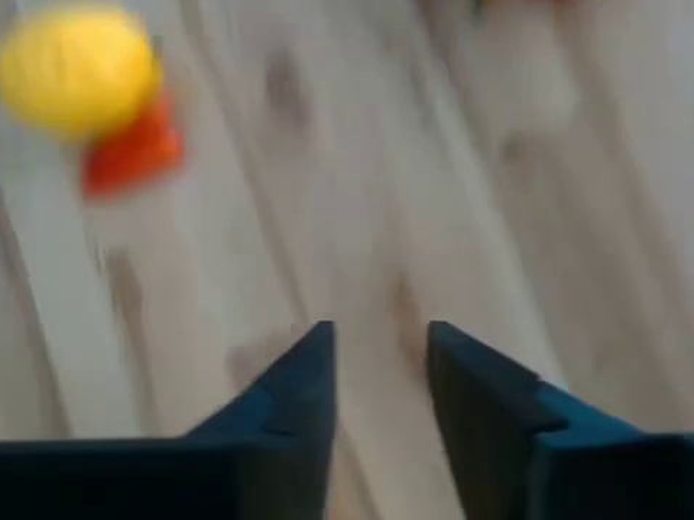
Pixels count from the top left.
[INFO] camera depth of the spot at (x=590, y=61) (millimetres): 183
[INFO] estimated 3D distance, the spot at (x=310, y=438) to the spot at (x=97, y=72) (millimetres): 182
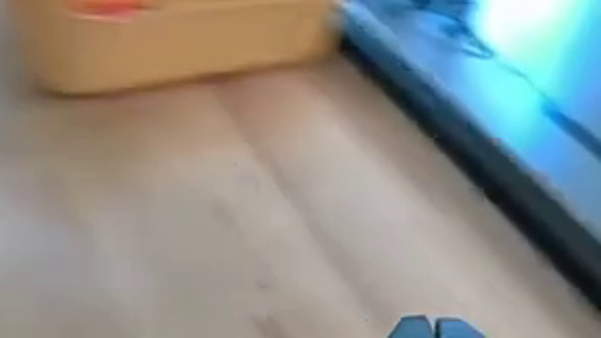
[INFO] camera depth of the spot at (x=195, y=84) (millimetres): 415
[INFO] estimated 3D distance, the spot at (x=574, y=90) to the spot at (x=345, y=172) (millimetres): 2137
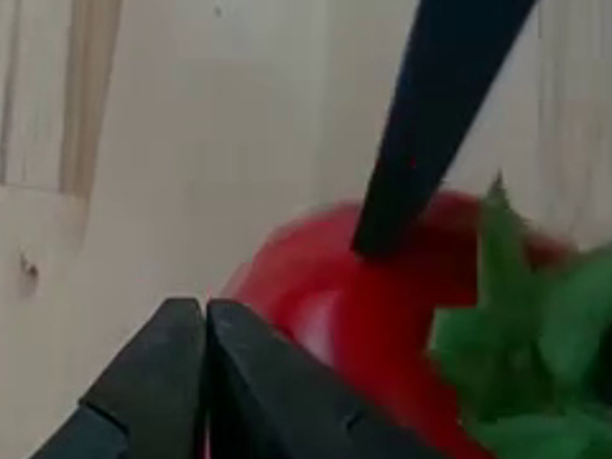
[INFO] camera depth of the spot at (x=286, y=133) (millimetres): 172
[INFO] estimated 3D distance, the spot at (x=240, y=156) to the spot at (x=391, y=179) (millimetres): 74
